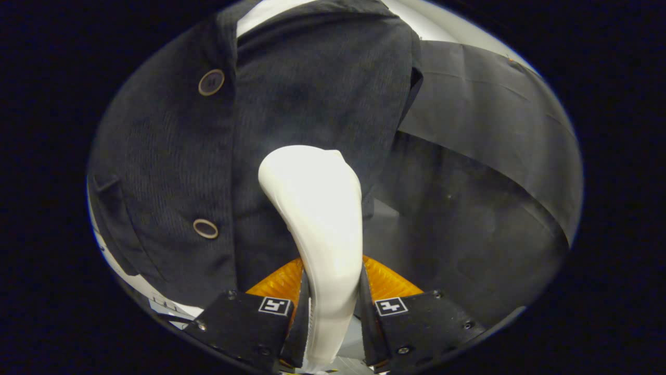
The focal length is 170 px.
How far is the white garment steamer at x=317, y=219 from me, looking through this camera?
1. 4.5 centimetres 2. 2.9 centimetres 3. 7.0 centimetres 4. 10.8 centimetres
4
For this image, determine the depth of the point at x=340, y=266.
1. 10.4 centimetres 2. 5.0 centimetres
1
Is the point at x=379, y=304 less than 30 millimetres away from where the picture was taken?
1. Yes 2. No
2
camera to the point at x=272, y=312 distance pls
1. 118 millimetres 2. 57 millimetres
2
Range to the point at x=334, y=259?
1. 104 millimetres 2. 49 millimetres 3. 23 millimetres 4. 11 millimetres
1
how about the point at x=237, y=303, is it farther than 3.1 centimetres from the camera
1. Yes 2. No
1
